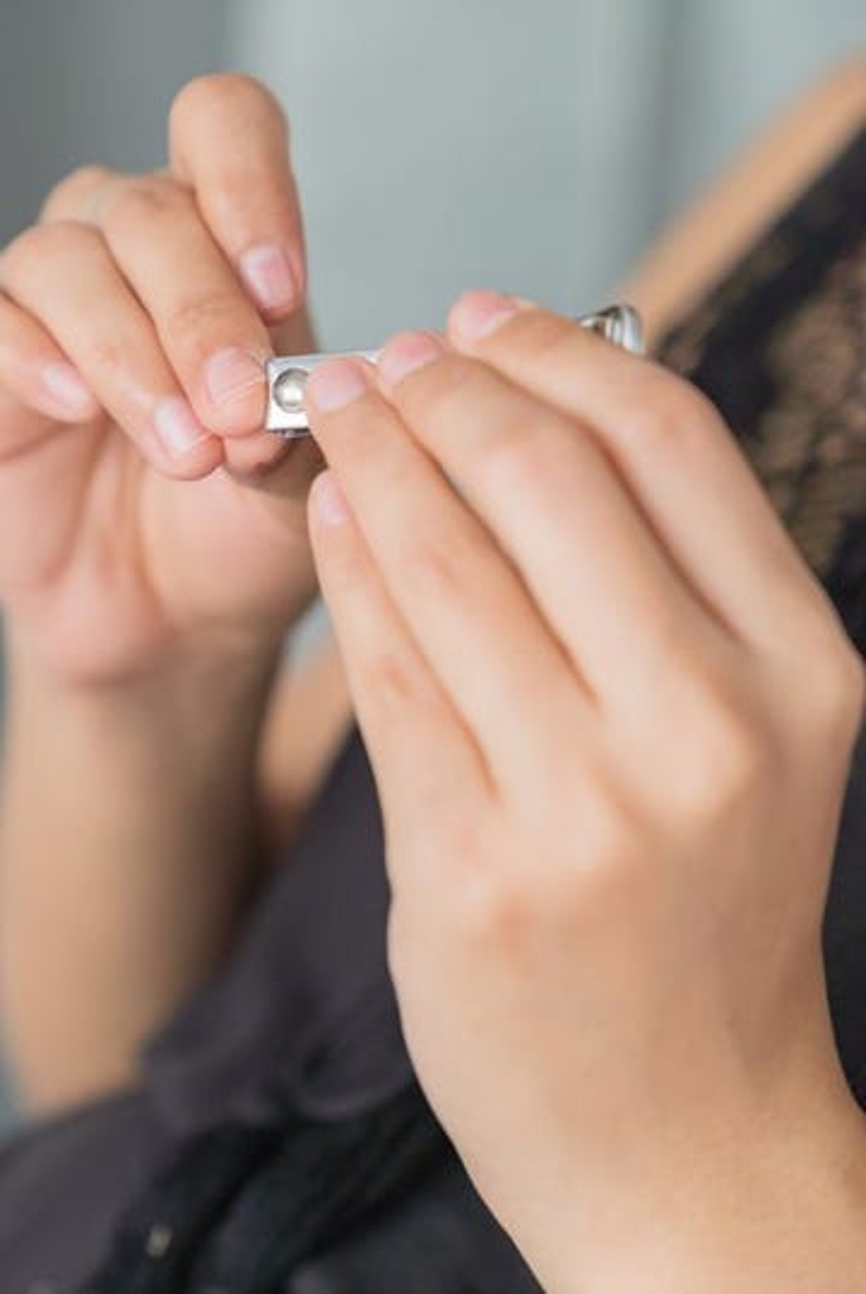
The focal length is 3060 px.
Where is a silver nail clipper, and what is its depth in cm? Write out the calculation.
Pixel: (299, 369)
Endpoints: (270, 398), (636, 321)
Apparent size = √((636 - 270)² + (398 - 321)²) = 374 px
Real size ≈ 7.3 cm
Distance = focal length × real size / apparent size = 3060 × 7.3 / 374 = 59.7 cm
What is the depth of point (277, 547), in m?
0.718
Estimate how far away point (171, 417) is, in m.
0.627
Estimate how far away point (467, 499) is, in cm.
52.6
